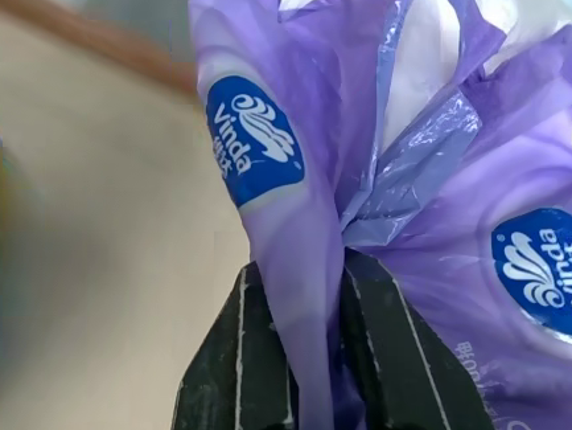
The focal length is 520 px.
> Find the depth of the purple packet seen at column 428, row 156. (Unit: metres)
That's 0.116 metres.
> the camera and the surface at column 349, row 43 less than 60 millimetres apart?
no
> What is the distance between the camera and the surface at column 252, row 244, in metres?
About 0.075 metres.
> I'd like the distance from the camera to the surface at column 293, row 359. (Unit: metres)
0.067 metres.
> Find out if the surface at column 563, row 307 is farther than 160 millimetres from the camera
no
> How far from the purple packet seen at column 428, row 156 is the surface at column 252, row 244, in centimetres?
Close to 5.7 centimetres.
